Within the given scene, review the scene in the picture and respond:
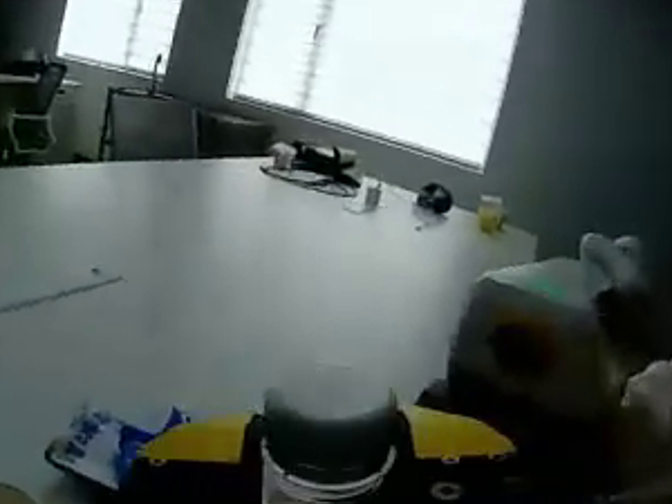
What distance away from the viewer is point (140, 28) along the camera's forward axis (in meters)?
3.37

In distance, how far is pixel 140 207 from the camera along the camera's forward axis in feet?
3.30

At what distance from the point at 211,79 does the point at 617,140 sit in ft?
8.66

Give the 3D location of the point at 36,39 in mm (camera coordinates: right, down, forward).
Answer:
(-3215, -2192, 3923)

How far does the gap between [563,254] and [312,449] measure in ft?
8.14

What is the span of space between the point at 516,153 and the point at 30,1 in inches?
203.16

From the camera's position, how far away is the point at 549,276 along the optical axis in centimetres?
17.3

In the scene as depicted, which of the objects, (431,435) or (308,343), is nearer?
(431,435)

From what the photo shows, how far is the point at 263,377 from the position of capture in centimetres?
56.5

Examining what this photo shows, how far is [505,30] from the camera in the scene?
2.24 meters

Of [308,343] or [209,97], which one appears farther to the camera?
[209,97]

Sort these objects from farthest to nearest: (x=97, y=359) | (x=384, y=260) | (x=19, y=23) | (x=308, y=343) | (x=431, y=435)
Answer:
1. (x=19, y=23)
2. (x=384, y=260)
3. (x=308, y=343)
4. (x=97, y=359)
5. (x=431, y=435)

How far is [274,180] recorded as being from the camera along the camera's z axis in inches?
63.49

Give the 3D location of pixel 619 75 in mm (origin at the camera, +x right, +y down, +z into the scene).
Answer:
(1440, -851, 1944)

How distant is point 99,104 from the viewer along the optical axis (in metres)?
3.56

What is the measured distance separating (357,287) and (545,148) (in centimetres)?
178.0

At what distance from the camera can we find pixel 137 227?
890 millimetres

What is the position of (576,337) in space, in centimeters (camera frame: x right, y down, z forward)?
(8.3, 3.1, 14.6)

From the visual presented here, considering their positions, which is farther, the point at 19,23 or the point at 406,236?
the point at 19,23

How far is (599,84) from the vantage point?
6.591 feet

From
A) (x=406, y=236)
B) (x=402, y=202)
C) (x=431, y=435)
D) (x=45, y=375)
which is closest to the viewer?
(x=431, y=435)

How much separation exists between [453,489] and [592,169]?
2.45 m

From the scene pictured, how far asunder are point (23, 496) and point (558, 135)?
248.3 centimetres
